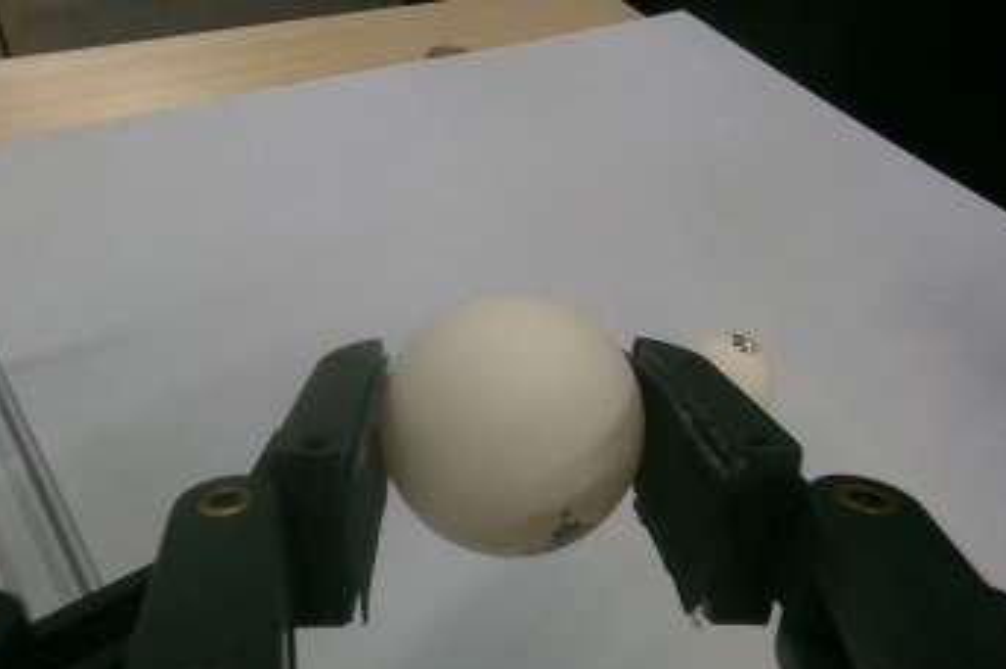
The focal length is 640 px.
(1) Looking at the picture, what's the actual width of the ball at [514, 423] (mm)? Reply in plain English.
Solution: Close to 32 mm.
(2) What distance is the ball at [514, 423] from the camera at (mm)? Reply in plain English.
Solution: Around 68 mm.
